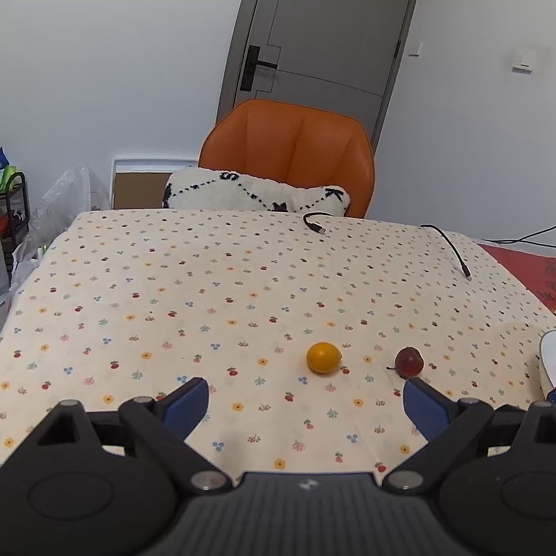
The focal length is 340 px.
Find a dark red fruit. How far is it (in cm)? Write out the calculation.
Pixel: (409, 362)
Edge pixels: (396, 371), (420, 354)
Apparent size = √((420 − 396)² + (371 − 354)²) = 29 px
True size ≈ 2.4 cm
Depth = focal length × true size ÷ apparent size = 340 × 2.4 ÷ 29 = 28.1 cm
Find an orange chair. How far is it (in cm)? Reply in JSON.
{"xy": [289, 154], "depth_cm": 87.8}
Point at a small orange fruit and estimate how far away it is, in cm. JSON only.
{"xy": [323, 357], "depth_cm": 24.6}
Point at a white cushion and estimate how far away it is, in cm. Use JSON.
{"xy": [257, 192], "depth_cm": 80.0}
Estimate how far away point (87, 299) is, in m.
0.256
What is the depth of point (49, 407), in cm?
16.4
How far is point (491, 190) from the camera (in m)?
1.054
